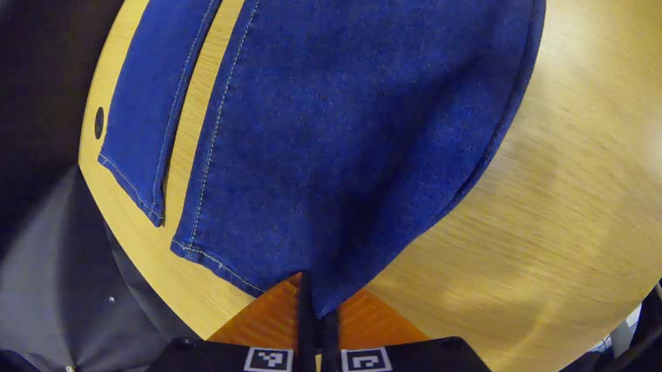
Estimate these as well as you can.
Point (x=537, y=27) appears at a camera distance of 2.6 in.
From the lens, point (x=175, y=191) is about 8.2 in away.
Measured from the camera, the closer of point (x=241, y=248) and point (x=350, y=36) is point (x=350, y=36).
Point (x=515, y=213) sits 3.7 in from the camera.
